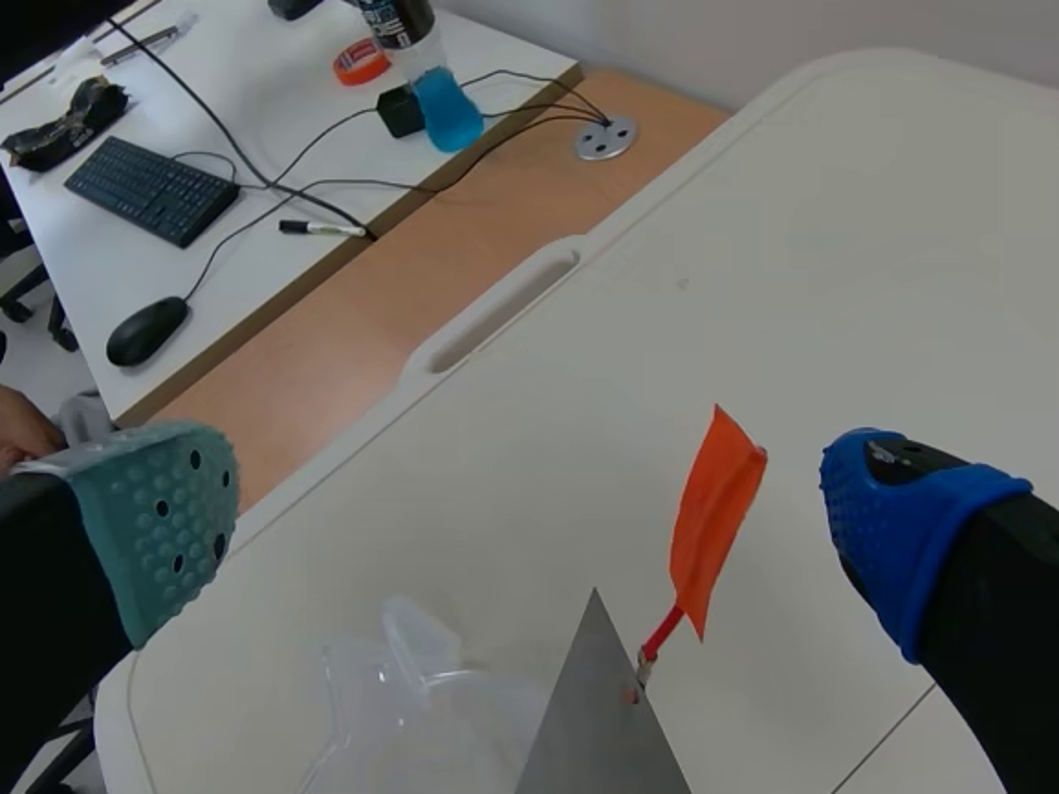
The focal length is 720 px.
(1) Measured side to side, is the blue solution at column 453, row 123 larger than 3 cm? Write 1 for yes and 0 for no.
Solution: 1
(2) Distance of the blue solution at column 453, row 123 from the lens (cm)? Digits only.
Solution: 86.7
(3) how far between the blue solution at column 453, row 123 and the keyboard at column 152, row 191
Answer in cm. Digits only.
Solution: 49.0
